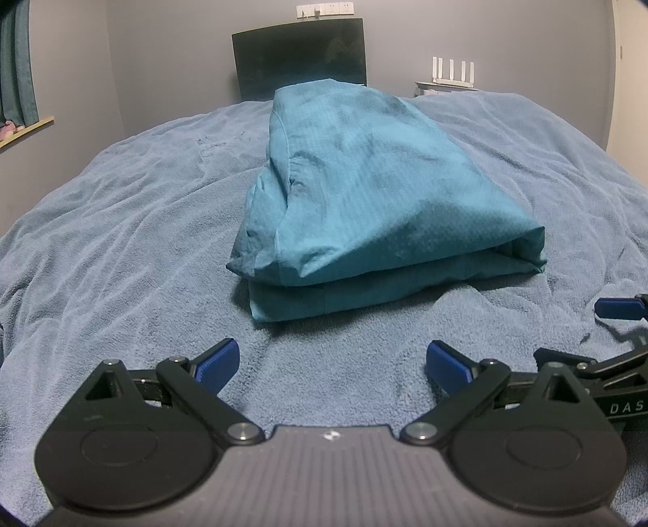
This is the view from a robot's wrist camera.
- the bed at (122, 243) distance from lens (mm): 326
- closer to camera (point (442, 241) vs the white router at (452, 75)): point (442, 241)
- extra camera distance point (209, 35) compared to point (570, 133) (mm): 1172
- point (277, 443) distance to camera (mm): 58
- which nearer point (109, 189) vs point (310, 21): point (109, 189)
